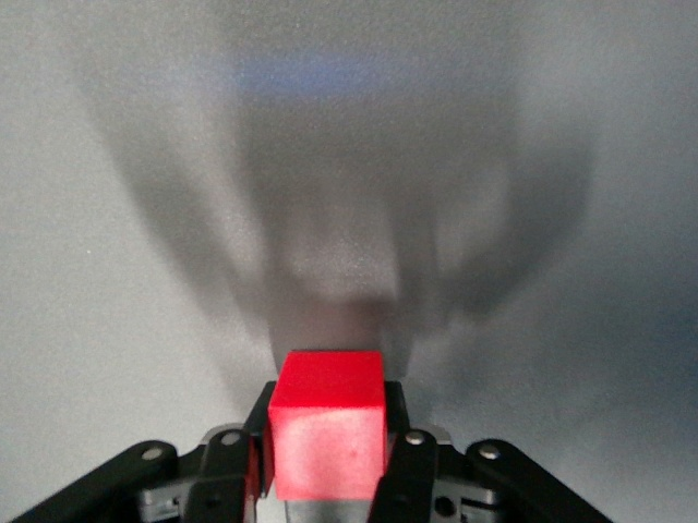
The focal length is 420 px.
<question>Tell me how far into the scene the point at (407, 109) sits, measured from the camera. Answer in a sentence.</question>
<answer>The depth is 11.7 centimeters.</answer>
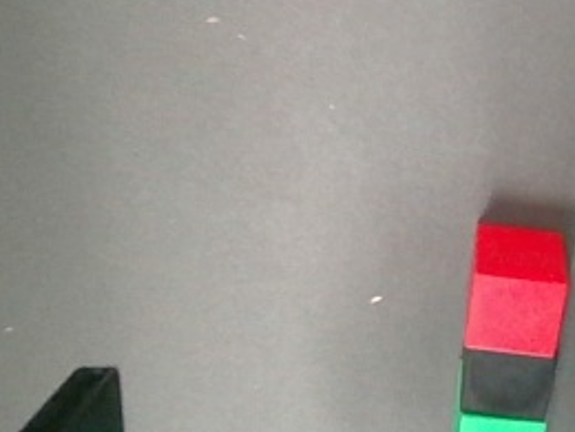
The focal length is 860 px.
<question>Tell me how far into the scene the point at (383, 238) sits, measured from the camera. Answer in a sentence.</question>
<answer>The depth is 35.0 centimeters.</answer>
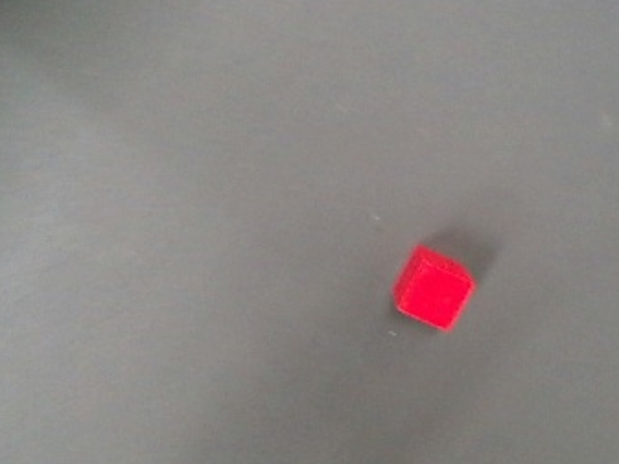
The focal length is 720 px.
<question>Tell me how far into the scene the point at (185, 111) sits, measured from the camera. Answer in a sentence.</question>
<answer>The depth is 43.1 centimeters.</answer>
